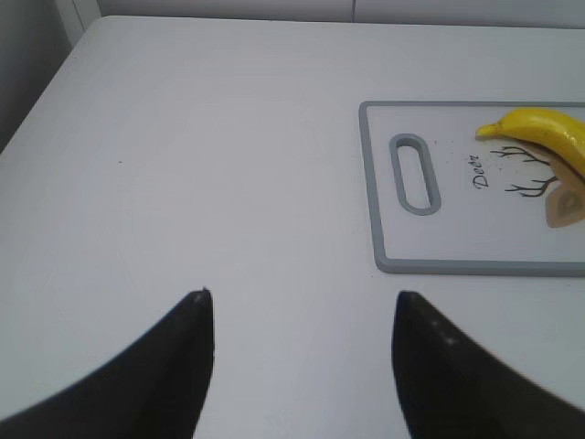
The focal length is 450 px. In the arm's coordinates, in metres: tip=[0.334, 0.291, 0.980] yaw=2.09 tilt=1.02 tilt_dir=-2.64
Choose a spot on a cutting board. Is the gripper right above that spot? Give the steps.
Cutting board: at (384, 220)
Going straight down, the gripper lands: below the image
Gap right in the image ~ 0.085 m
Gap up in the image ~ 0.197 m
Image right, in the arm's axes = (cos(yaw), sin(yaw)) = (cos(2.09), sin(2.09)) = (-0.496, 0.868)
Image up, in the arm's axes = (-sin(yaw), cos(yaw)) = (-0.868, -0.496)
Move = gap right * image right + gap up * image up = 0.085 * (-0.496, 0.868) + 0.197 * (-0.868, -0.496) = (-0.213, -0.024) m
Target = tip + move = (0.334, 0.291) + (-0.213, -0.024) = (0.121, 0.267) m
Length of the move = sqrt((-0.213)**2 + (-0.024)**2) = 0.214 m
Lined up (within 0.02 m)? 0.214 >= 0.02, so no
